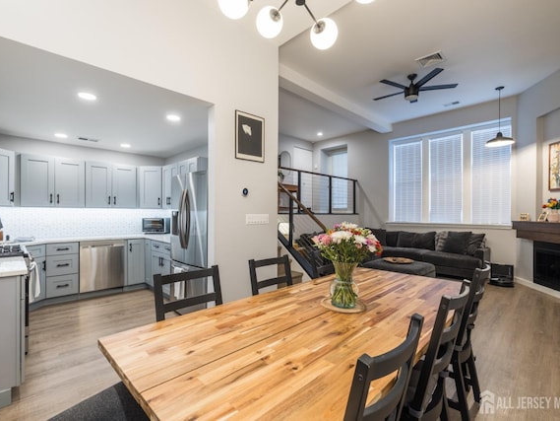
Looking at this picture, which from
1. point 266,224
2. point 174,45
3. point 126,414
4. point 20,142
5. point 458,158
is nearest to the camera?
point 126,414

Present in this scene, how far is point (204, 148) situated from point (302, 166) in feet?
11.2

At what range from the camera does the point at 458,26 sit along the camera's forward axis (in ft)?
10.3

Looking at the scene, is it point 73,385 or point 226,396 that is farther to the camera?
point 73,385

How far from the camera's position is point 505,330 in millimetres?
3053

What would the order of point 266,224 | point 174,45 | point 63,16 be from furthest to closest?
1. point 266,224
2. point 174,45
3. point 63,16

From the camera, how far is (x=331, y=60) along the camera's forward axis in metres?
3.73

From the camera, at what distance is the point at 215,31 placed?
2.62 metres

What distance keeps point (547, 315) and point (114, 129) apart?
20.5 ft

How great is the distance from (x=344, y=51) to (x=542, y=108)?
3540 millimetres

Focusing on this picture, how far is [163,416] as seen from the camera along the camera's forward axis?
671mm

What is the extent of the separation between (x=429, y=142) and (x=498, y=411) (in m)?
5.63

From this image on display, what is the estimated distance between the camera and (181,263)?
3623 mm

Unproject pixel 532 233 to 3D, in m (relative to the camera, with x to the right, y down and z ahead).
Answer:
(4.07, 0.37, 4.59)

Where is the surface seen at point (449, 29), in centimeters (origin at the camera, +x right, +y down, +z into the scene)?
(192, -206, 319)

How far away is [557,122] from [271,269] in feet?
16.6

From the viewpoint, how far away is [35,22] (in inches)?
67.7

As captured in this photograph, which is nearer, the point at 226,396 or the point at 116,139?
the point at 226,396

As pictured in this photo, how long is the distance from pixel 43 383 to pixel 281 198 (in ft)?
16.2

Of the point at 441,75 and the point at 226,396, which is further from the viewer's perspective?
the point at 441,75

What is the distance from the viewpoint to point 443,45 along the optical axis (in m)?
3.50

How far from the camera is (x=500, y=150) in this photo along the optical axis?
5.46 m

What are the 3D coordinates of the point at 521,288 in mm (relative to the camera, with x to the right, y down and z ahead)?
(4047, 1310, 4778)
